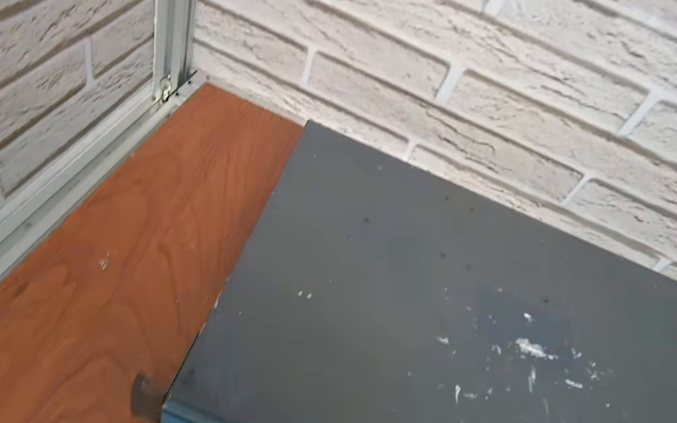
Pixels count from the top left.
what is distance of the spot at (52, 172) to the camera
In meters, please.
0.410 m.
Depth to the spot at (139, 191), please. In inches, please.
14.9 in.
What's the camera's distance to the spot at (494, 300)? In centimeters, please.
36.0 cm.
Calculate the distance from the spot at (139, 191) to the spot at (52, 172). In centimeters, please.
10.3 cm.
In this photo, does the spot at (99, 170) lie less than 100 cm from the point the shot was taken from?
Yes.
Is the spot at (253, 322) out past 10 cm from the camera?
Yes.
